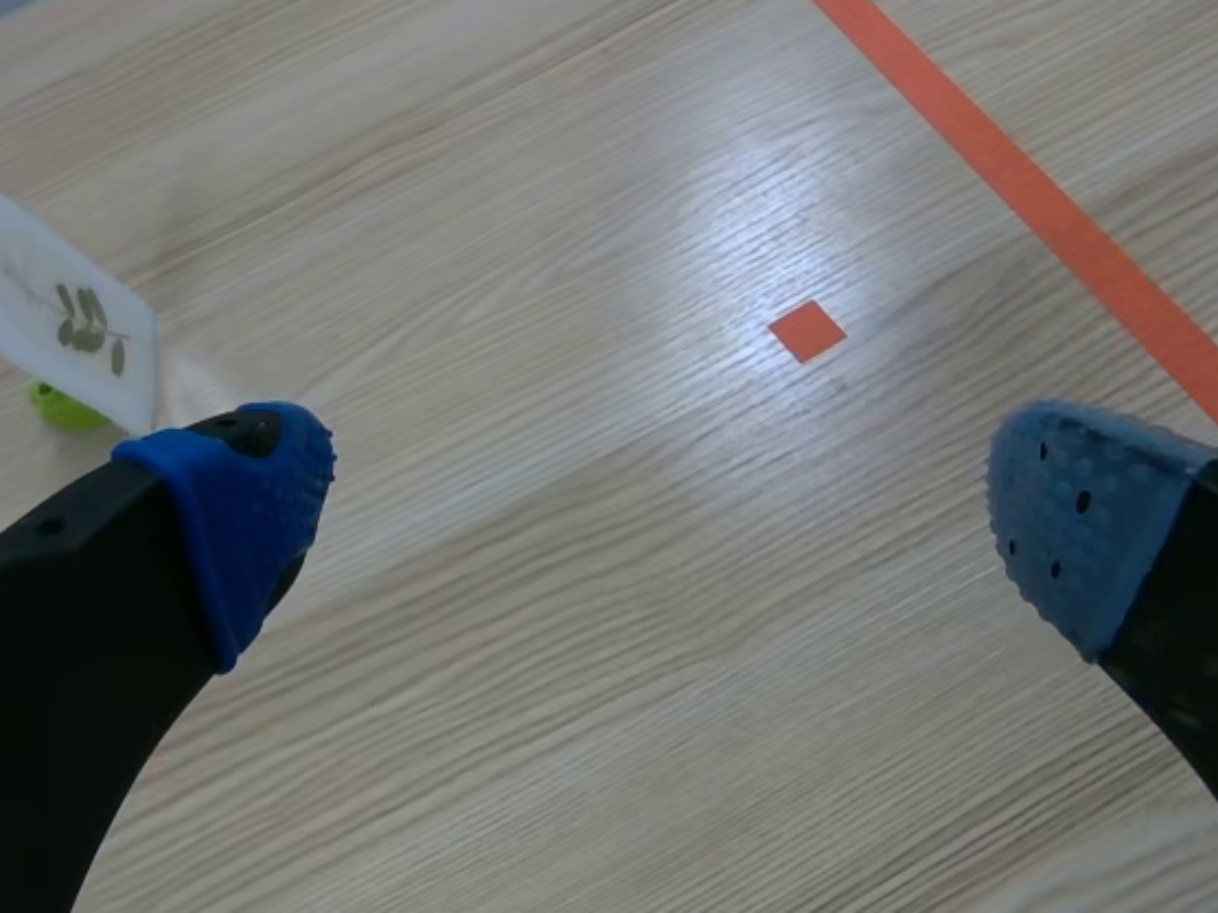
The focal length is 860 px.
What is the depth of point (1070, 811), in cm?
24.4
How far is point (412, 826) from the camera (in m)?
0.273
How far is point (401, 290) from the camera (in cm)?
35.3
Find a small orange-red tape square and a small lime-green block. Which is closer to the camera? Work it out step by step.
Small orange-red tape square: pixel (807, 331), depth ≈ 31.5 cm
Small lime-green block: pixel (82, 419), depth ≈ 34.8 cm
Compare the depths: 31.5 < 34.8
Closer to the camera: small orange-red tape square
